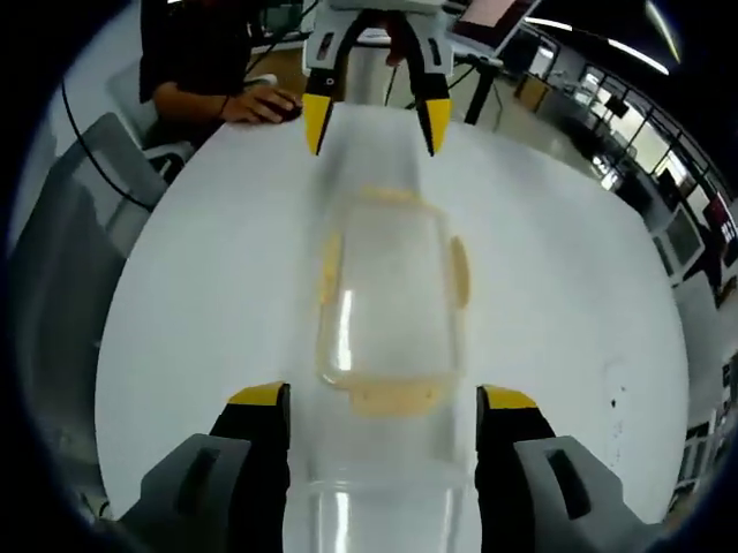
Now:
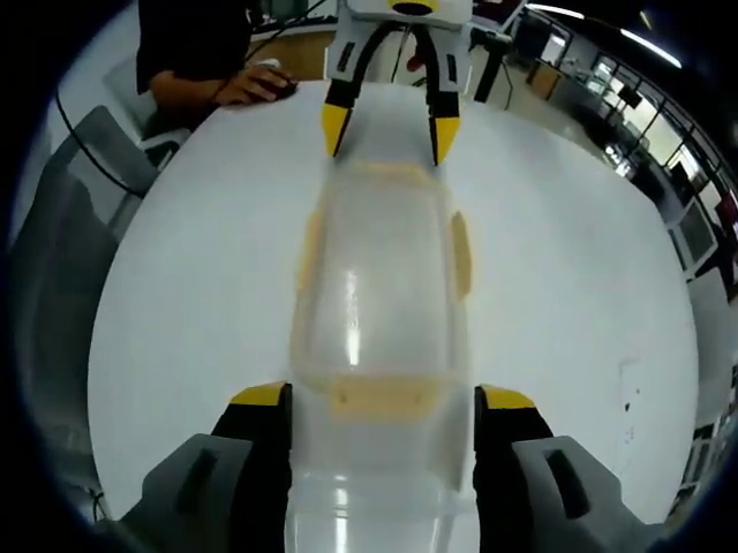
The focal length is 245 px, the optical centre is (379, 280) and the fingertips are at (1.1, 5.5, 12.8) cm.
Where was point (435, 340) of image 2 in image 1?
[438, 343]
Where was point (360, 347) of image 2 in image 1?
[370, 349]
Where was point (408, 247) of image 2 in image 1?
[411, 259]
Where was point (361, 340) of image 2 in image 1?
[371, 343]
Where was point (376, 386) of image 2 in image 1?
[388, 385]
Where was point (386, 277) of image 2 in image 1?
[392, 287]
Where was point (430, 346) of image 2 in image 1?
[434, 348]
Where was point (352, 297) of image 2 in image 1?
[360, 305]
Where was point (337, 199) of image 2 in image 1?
[347, 221]
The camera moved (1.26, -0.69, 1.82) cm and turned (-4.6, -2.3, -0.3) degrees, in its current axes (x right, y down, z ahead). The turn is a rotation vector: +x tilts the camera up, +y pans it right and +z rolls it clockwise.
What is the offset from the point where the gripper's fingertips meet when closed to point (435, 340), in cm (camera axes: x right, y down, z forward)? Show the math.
Match in image 1: (438, 343)
Lens distortion: small
With the camera's turn undone = (438, 343) rotated by (4.6, 2.3, 0.3) degrees = (447, 323)
Parallax in y = 323 - 340 = -17 px
Pixels from centre = 323 - 280 = 43 px
Depth = (focal length * move down - pixels from centre * move ahead) / parallax = (245 * (-0.69) - 43 * 1.82) / (-17) = (-169.05 - 78.26) / (-17) = -247.31 / (-17) = 14.5 cm
Right of the camera: about 3.5 cm
Down from the camera: about 3.7 cm
From the fingertips = (right, down, depth) - fingertips = (3.5, 3.7, 14.5) - (1.1, 5.5, 12.8) = (2.4, -1.8, 1.7) cm
Is that point where the fingertips would close? no
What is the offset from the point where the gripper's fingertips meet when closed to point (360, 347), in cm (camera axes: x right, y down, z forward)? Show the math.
Match in image 1: (370, 349)
Lens distortion: small
With the camera's turn undone = (370, 349) rotated by (4.6, 2.3, 0.3) degrees = (380, 328)
Parallax in x = 380 - 360 = 20 px
Pixels from centre = 380 - 379 = 1 px
Depth = (focal length * move right - pixels from centre * move ahead) / parallax = (245 * 1.26 - 1 * 1.82) / 20 = (308.7 - 1.82) / 20 = 306.88 / 20 = 15.3 cm
Right of the camera = (x - centre x) * depth / focal length = (360 - 379) * 15.3 / 245 = -1.2 cm
Down from the camera = (y - centre y) * depth / focal length = (347 - 280) * 15.3 / 245 = 4.2 cm
From the fingertips = (right, down, depth) - fingertips = (-1.2, 4.2, 15.3) - (1.1, 5.5, 12.8) = (-2.3, -1.3, 2.5) cm
Is that point where the fingertips would close? no
